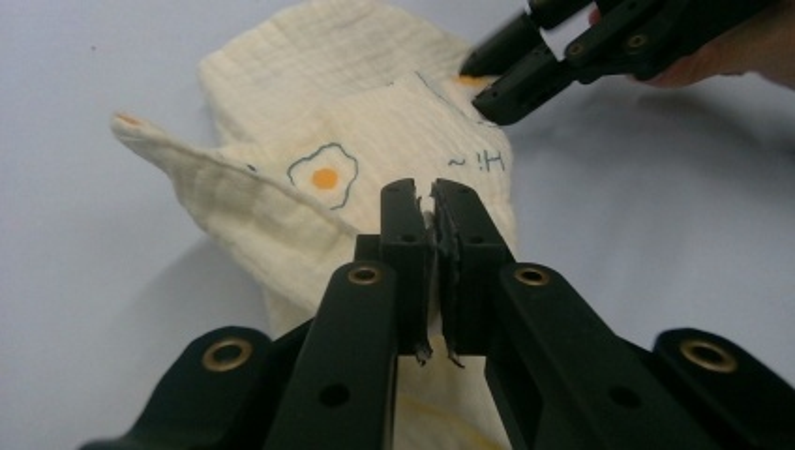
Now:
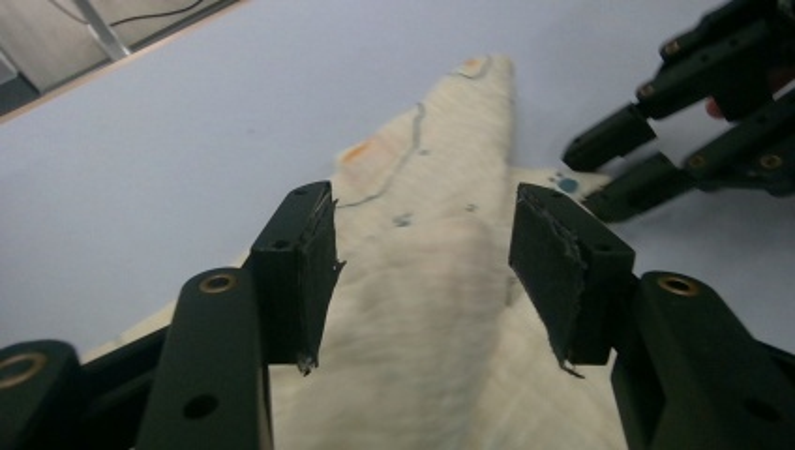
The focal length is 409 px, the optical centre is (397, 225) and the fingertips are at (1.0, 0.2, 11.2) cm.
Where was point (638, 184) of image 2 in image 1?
[525, 77]
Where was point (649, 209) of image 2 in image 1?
[536, 105]
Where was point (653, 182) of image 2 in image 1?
[539, 75]
